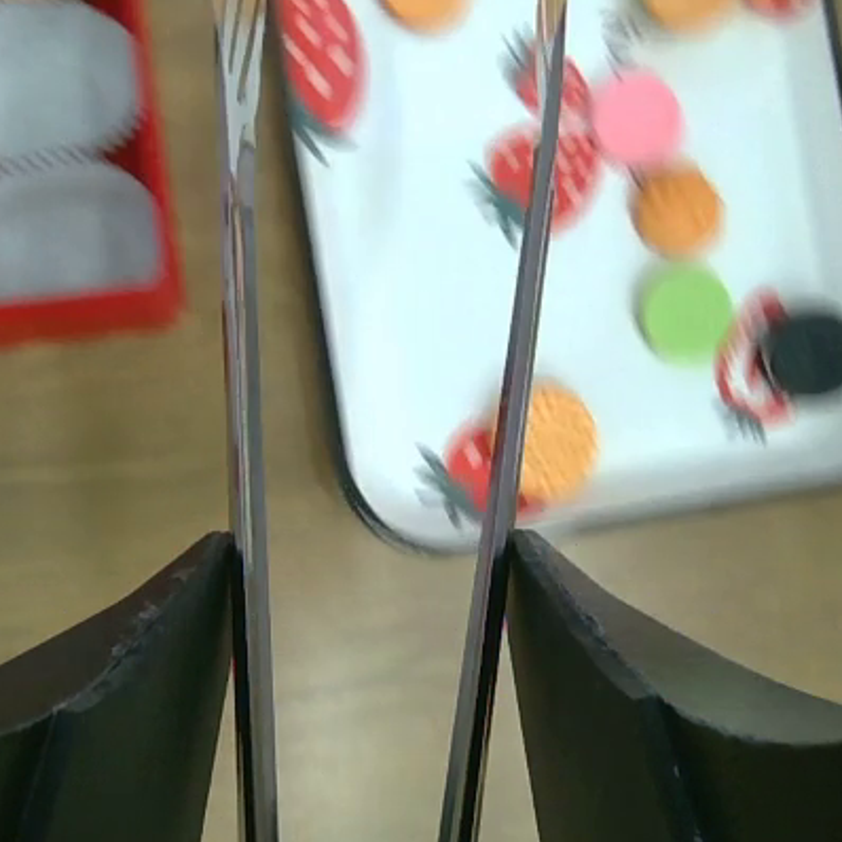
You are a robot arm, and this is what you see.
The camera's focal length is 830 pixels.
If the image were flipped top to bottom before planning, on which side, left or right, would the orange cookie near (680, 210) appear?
Right
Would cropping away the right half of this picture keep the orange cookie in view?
No
